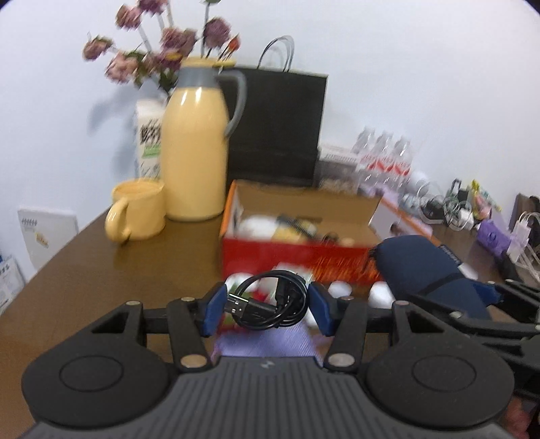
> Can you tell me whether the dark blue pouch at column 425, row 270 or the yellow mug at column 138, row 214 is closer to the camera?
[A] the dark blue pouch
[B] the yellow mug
[A]
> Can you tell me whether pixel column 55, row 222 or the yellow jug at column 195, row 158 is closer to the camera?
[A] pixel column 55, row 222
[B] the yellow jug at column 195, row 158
[B]
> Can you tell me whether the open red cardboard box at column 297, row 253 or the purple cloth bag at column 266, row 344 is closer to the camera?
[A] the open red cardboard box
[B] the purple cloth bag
[B]
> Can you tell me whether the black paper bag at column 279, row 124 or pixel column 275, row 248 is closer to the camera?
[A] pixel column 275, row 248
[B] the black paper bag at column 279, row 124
[A]
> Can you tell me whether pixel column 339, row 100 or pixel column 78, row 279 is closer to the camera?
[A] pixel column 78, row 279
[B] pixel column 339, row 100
[A]
